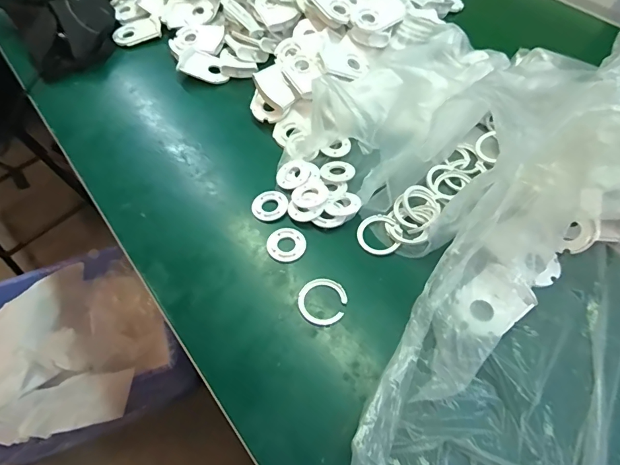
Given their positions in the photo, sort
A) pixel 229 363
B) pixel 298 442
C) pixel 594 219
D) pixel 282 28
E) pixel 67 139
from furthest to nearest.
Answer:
pixel 282 28 → pixel 67 139 → pixel 594 219 → pixel 229 363 → pixel 298 442

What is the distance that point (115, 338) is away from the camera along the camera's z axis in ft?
3.491

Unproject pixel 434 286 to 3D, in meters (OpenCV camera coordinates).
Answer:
(0.126, 0.054, 0.407)

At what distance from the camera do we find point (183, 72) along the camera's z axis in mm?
639

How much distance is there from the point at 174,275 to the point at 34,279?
2.967 ft

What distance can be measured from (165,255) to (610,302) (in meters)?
0.479

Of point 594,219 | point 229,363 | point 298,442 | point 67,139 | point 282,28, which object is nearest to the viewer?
point 298,442

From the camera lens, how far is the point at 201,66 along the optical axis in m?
0.649

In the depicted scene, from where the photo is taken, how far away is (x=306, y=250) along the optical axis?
0.462 metres

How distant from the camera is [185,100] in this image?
64.2cm

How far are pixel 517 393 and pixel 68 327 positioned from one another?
3.502ft

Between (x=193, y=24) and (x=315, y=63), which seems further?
(x=193, y=24)

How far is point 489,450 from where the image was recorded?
0.343 meters

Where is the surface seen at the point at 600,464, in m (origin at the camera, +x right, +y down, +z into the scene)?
(0.237, 0.189, 0.332)

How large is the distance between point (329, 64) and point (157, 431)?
3.429 ft

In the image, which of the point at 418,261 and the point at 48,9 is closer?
the point at 418,261

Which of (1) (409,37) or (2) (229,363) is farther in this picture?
(1) (409,37)

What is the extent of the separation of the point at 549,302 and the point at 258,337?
1.005 ft

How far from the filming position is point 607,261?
449 mm

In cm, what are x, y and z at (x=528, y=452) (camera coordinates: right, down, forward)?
(18.2, 18.3, 33.8)

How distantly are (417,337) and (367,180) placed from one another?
185 millimetres

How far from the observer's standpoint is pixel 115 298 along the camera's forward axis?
1.100 metres

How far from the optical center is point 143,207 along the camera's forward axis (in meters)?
0.504
